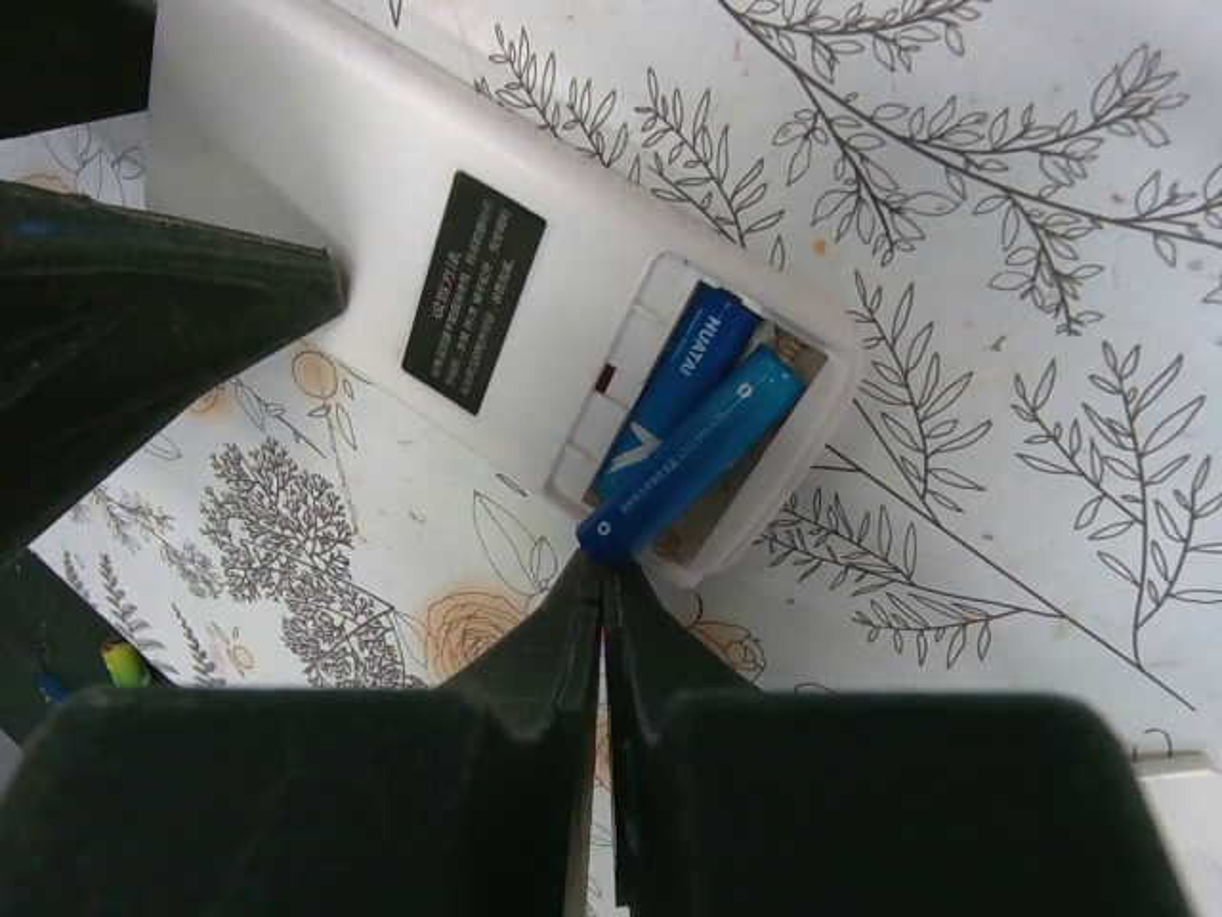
what's the real distance the blue battery @ (760, 390) to the black label @ (489, 234)
I need it in centimeters. Format: JSON
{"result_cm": 4.8}
How far into the scene is the blue battery @ (760, 390), counting from the camera? I need it in centimeters. Format: JSON
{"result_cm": 11.0}
distance camera the black label
I need it in centimeters. Format: JSON
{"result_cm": 11.6}
length the blue battery @ (760, 390) please
I need it in centimeters. Format: JSON
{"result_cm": 4.4}
